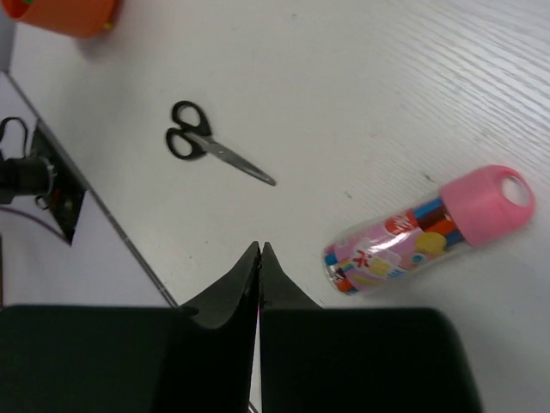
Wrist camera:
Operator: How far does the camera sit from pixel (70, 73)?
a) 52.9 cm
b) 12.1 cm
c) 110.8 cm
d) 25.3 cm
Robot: a
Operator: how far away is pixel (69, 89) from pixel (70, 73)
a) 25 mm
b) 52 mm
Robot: a
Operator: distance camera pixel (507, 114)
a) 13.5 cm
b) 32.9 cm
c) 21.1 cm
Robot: c
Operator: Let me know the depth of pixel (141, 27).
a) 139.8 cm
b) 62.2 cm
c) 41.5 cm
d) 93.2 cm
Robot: c
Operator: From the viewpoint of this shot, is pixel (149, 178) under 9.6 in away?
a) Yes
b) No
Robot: b
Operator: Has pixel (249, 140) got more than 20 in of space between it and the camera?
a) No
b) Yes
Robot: a
